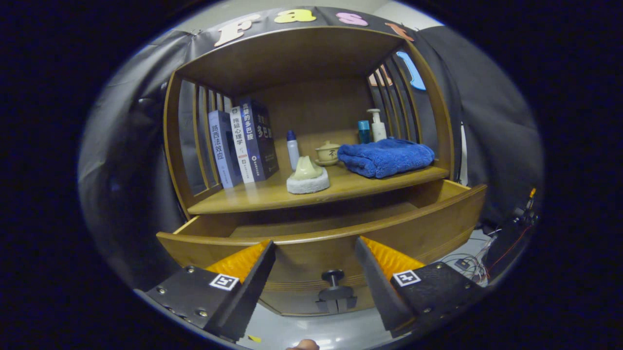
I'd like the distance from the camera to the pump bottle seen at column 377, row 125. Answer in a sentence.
Seen from the camera, the pump bottle seen at column 377, row 125 lies at a depth of 45.8 cm.
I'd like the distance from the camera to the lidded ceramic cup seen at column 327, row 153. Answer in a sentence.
Seen from the camera, the lidded ceramic cup seen at column 327, row 153 lies at a depth of 44.9 cm.
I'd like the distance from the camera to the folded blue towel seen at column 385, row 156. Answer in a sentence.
Seen from the camera, the folded blue towel seen at column 385, row 156 lies at a depth of 25.1 cm.
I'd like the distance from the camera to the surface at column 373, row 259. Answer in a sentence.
Seen from the camera, the surface at column 373, row 259 lies at a depth of 9.7 cm.
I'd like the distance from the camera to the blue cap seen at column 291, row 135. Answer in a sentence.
Seen from the camera, the blue cap seen at column 291, row 135 lies at a depth of 45.6 cm.
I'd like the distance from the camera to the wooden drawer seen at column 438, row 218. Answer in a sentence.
Seen from the camera, the wooden drawer seen at column 438, row 218 lies at a depth of 14.5 cm.
